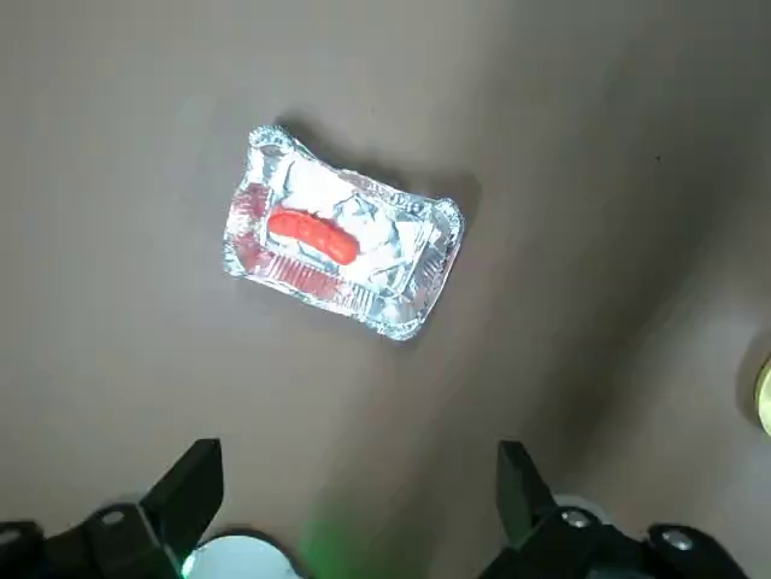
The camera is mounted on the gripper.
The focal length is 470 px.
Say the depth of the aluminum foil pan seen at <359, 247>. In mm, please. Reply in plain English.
Looking through the camera, the aluminum foil pan seen at <359, 247> is about 507 millimetres away.
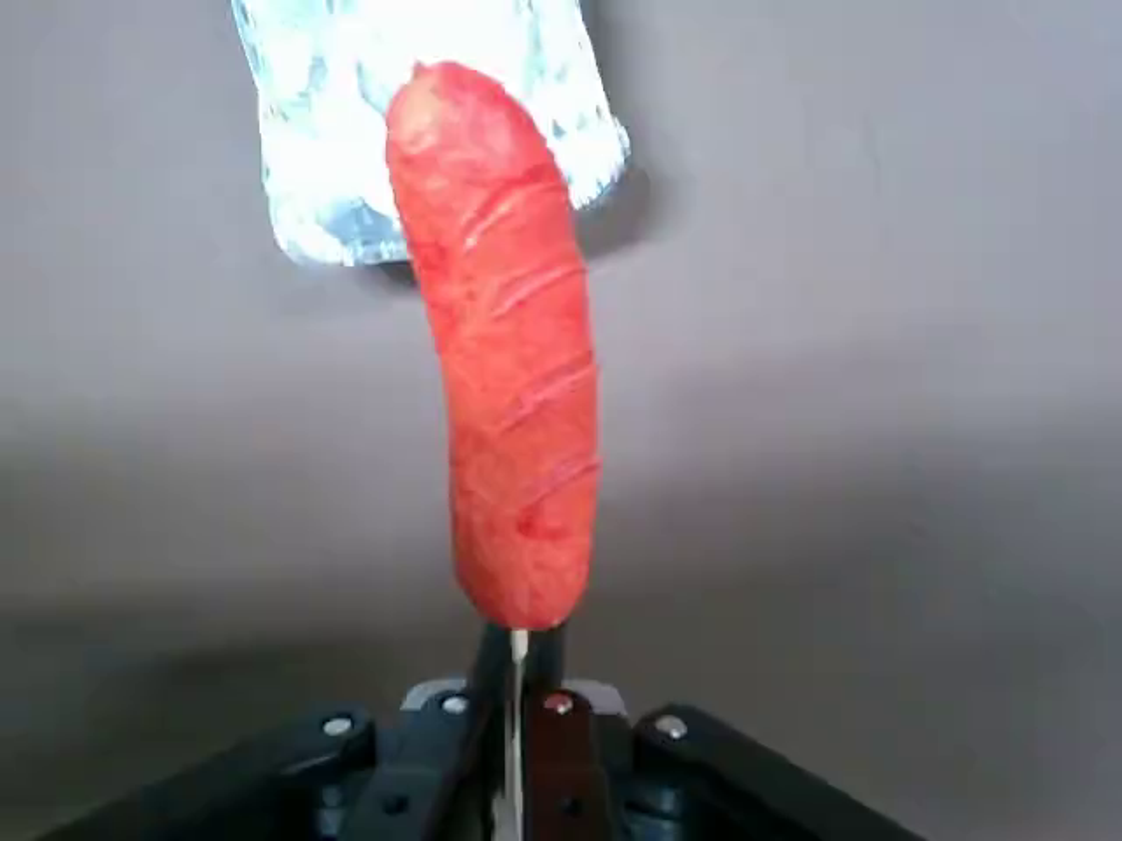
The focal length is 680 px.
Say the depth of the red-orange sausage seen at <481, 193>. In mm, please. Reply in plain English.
Looking through the camera, the red-orange sausage seen at <481, 193> is about 97 millimetres away.
